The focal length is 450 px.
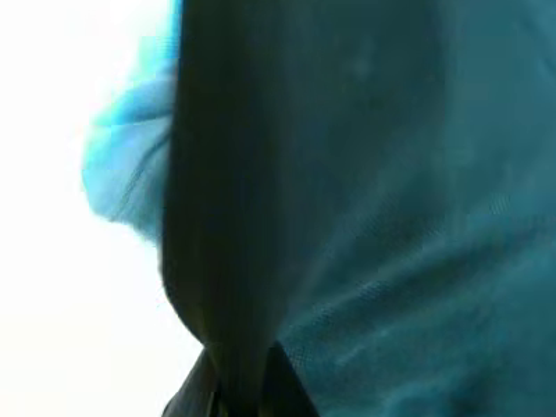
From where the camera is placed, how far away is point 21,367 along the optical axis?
0.182 m

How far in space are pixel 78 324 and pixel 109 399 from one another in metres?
0.040

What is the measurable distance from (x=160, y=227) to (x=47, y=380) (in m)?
0.085

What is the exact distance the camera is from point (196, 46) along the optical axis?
151 millimetres

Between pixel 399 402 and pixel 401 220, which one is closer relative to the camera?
pixel 401 220

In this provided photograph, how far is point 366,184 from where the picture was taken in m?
0.177

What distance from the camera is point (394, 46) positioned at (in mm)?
162

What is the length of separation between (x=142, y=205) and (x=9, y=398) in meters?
0.106

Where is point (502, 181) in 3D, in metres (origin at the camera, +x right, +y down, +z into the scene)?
(0.090, -0.011, 0.188)

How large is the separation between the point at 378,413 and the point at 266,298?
0.087m

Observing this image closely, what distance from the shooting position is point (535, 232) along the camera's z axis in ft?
0.659

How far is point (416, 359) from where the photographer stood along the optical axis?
21.2 cm

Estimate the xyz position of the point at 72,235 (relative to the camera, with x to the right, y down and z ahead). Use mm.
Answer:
(-78, 10, 165)

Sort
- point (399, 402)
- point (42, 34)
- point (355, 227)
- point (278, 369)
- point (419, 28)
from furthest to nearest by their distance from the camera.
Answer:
1. point (399, 402)
2. point (355, 227)
3. point (419, 28)
4. point (42, 34)
5. point (278, 369)

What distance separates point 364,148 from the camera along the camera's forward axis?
0.566ft

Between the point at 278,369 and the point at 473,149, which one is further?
the point at 473,149

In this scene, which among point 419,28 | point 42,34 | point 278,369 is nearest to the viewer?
point 278,369

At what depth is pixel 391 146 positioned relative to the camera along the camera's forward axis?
174 millimetres

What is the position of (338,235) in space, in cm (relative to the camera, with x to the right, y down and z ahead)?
(2.3, 1.1, 18.0)

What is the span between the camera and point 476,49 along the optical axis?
168mm

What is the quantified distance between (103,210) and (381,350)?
0.133 metres

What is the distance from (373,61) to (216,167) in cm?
6.8

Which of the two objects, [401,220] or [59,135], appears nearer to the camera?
[59,135]
